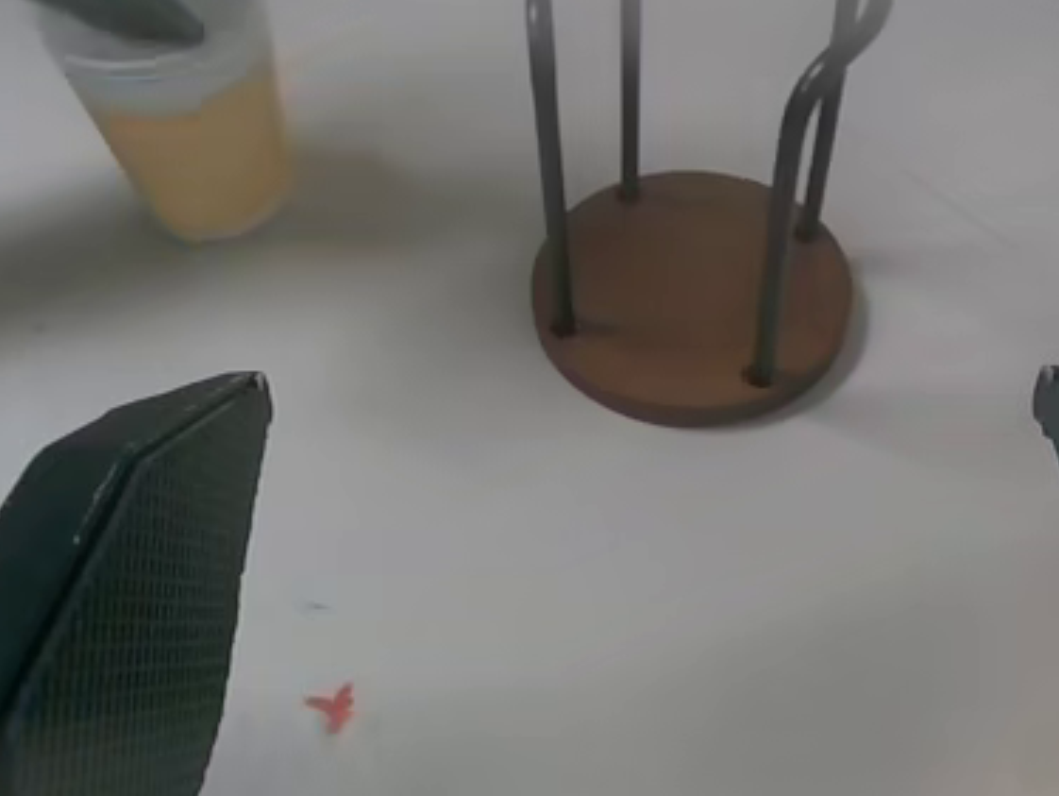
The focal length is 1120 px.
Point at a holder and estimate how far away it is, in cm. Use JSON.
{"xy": [706, 315], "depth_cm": 34.7}
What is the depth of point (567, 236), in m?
0.371
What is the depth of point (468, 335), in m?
0.355
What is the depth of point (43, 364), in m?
0.361
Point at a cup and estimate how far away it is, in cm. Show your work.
Location: (188, 120)
Edge pixels: (106, 144), (270, 44)
Size in pixels = sqrt((270 - 106)^2 + (144 - 44)^2) = 192 px
True size ≈ 6.3 cm
Depth = focal length * true size / size in pixels = 1120 * 6.3 / 192 = 36.8 cm
